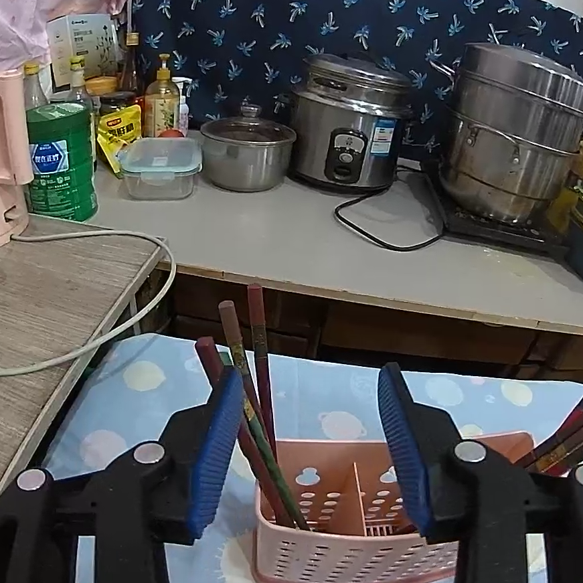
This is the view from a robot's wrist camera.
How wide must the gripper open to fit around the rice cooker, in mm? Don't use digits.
two hundred twenty-five millimetres
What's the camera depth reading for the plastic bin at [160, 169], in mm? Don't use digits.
six hundred seventy millimetres
